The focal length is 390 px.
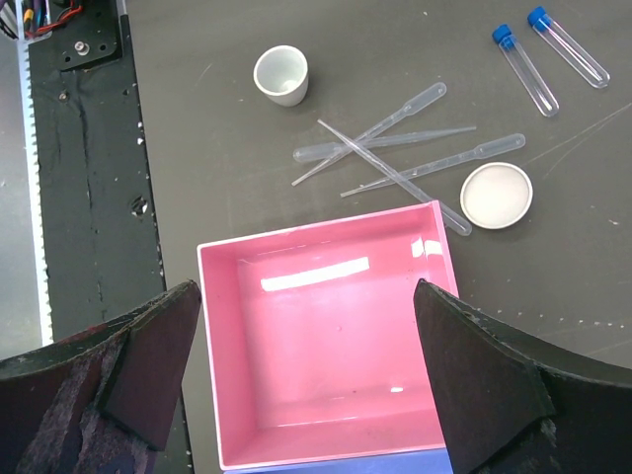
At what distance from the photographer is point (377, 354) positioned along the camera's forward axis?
30.8 cm

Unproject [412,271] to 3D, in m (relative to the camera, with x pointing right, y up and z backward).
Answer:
(0.078, -0.025, -0.313)

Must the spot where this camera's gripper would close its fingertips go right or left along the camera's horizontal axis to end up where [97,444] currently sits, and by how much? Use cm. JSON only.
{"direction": "left", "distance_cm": 4.1}

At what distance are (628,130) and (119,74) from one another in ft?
1.522

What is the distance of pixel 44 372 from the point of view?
6.8cm

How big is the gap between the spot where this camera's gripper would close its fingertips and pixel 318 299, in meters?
0.175

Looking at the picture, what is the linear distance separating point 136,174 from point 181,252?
0.298 ft

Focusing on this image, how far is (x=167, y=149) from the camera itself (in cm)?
37.1

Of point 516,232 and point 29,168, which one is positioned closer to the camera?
point 516,232

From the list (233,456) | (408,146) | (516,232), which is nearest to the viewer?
(233,456)

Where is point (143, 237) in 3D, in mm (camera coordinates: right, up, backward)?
(-160, 3, -359)

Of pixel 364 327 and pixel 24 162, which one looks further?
pixel 24 162

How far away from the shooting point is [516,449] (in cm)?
7.6

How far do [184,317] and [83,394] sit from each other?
5.8 centimetres

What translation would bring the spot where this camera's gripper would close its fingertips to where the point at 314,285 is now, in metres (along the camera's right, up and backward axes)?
(0.003, -0.018, -0.175)

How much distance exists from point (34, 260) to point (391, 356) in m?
0.346

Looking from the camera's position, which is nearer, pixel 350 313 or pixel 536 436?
pixel 536 436

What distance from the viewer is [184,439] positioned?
32.6 centimetres

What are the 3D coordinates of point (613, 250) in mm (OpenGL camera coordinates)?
(229, -8, -294)

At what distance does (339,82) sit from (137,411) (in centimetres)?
32.2

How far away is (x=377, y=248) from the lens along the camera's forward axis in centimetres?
32.0

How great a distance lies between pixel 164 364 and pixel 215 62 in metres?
0.340

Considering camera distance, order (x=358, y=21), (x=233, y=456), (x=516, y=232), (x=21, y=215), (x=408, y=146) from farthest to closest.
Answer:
(x=21, y=215) → (x=358, y=21) → (x=408, y=146) → (x=516, y=232) → (x=233, y=456)

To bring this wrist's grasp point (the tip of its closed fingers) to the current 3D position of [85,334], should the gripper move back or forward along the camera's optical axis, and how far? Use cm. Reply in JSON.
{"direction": "back", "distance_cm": 5.5}

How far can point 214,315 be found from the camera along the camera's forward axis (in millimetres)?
274

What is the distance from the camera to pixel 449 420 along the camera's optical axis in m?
0.112

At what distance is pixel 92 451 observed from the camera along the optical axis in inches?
3.02
